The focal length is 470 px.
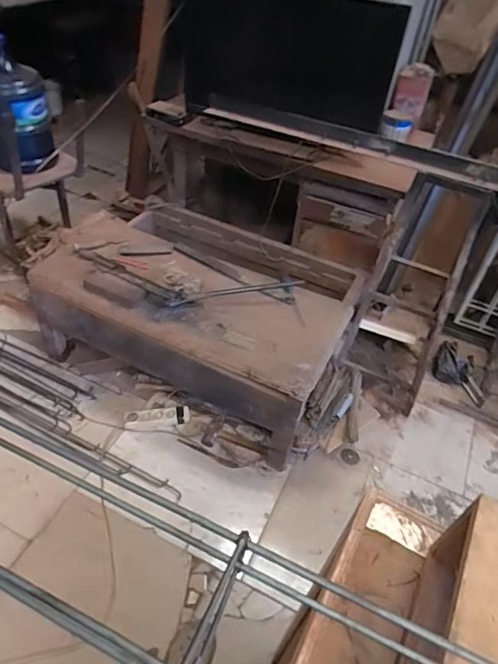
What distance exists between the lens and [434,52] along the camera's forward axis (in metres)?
2.066

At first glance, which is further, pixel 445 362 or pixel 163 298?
pixel 445 362

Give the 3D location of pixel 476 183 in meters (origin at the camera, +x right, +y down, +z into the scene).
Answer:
(0.659, -0.430, 1.356)

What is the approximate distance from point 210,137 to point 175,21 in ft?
1.801

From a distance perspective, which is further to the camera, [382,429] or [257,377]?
[382,429]

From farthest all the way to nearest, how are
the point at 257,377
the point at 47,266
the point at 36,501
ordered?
1. the point at 47,266
2. the point at 36,501
3. the point at 257,377

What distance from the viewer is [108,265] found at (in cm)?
169.5

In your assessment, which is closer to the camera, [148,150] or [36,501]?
[36,501]

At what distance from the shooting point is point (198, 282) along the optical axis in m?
1.653

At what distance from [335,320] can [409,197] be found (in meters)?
0.475

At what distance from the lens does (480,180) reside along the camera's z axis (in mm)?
1348

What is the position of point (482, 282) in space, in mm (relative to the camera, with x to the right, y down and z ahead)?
(1128, -238, 2268)

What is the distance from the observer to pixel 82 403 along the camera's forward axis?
1.822 metres

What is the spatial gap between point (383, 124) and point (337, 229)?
0.434m

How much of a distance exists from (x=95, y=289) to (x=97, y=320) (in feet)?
0.363

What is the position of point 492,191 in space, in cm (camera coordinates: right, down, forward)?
(70.5, -40.6, 135.9)

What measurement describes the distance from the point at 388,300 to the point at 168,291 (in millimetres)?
842

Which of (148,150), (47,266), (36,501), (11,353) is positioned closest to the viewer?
(36,501)

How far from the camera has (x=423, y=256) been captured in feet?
8.898

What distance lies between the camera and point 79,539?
151.5 cm

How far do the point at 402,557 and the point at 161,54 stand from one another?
2532 millimetres

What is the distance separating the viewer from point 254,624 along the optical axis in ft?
4.400

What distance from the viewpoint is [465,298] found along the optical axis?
7.596 feet
